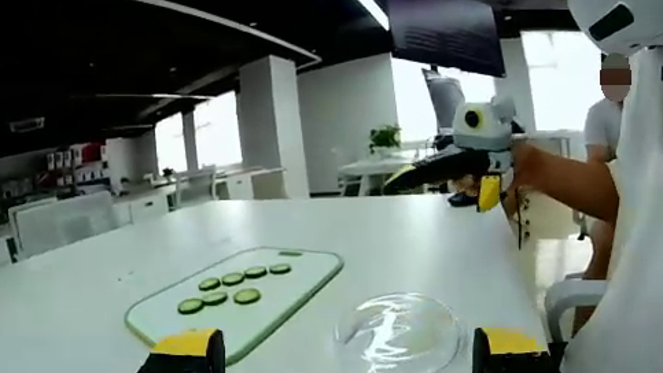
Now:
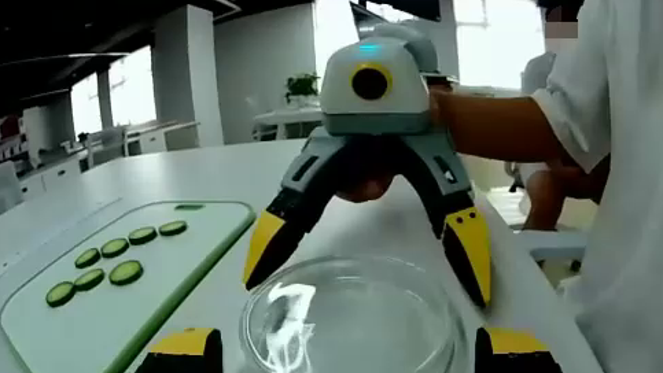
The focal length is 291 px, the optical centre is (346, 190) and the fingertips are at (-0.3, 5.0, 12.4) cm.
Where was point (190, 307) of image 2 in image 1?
[296, 321]
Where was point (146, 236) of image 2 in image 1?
[258, 273]
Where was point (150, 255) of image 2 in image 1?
[264, 286]
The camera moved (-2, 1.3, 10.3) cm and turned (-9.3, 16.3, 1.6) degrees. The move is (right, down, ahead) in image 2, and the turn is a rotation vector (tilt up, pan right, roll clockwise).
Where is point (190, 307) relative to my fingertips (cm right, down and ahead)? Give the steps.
In image 1: (296, 321)
Lens distortion: too large to triangulate
Estimated depth ≈ 16.0 cm
Right of the camera ≈ -10.3 cm
Down from the camera ≈ 7.7 cm
Offset = (right, down, depth) - fingertips = (-10.3, 7.7, 16.0) - (-0.3, 5.0, 12.4) = (-10.0, 2.7, 3.6) cm
Would closing now pinch that exact spot? no
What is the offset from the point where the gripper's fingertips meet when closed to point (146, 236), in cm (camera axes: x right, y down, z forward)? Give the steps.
In image 1: (258, 273)
Lens distortion: too large to triangulate
Estimated depth ≈ 23.6 cm
Right of the camera ≈ -19.9 cm
Down from the camera ≈ 4.5 cm
Offset = (right, down, depth) - fingertips = (-19.9, 4.5, 23.6) - (-0.3, 5.0, 12.4) = (-19.6, -0.5, 11.2) cm
Would closing now pinch that exact spot? no
